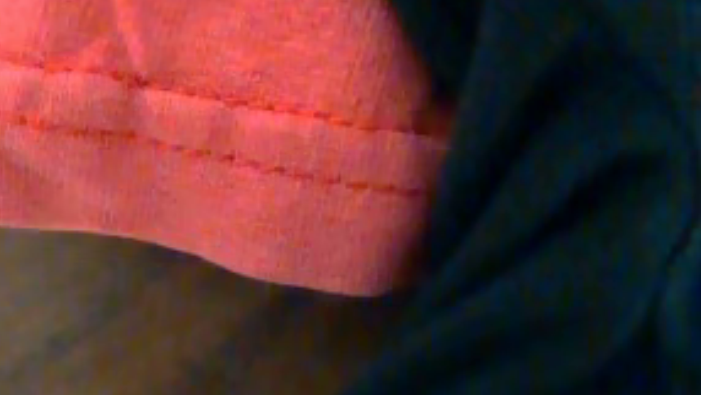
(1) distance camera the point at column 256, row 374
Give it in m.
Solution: 0.094 metres, roughly.
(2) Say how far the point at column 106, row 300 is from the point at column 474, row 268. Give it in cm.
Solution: Close to 4.3 centimetres.
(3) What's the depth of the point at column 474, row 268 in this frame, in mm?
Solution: That's 76 millimetres.
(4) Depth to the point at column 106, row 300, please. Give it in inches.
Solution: 3.5 inches from the camera.
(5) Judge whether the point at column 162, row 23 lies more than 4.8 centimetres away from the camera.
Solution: yep
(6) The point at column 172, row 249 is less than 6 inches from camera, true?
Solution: yep
